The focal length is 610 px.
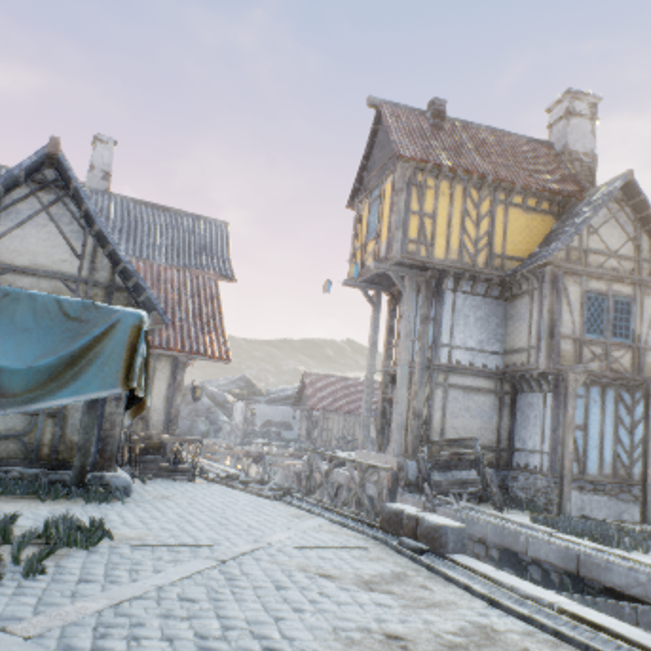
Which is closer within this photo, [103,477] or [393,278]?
[103,477]

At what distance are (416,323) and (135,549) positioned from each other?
565 inches

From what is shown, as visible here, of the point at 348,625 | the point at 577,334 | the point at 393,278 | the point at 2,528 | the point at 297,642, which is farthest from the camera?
the point at 393,278

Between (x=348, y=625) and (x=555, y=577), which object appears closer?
(x=348, y=625)

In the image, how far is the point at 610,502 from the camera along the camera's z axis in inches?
682

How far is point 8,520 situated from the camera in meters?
7.01

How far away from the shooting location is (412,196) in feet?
61.3

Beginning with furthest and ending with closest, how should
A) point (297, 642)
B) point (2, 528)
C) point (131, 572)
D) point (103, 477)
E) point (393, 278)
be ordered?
point (393, 278), point (103, 477), point (2, 528), point (131, 572), point (297, 642)

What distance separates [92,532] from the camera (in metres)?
7.50

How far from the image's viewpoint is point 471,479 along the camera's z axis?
1557 cm

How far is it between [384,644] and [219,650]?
1.43 m

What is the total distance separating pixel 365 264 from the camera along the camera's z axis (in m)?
18.9

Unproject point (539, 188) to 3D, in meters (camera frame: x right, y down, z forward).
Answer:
(6.85, -4.36, 19.63)

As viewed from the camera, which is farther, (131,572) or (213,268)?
(213,268)

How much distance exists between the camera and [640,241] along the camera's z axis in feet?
60.8

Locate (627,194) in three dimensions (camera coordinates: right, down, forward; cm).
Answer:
(905, -392, 1850)

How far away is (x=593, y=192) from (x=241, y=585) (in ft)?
57.7

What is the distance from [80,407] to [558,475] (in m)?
12.6

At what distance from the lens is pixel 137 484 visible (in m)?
13.4

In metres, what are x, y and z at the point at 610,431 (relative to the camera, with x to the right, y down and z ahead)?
(8.23, 3.08, 17.68)

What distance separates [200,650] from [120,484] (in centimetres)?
754

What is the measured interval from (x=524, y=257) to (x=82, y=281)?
44.7 feet

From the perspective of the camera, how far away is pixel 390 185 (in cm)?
1936
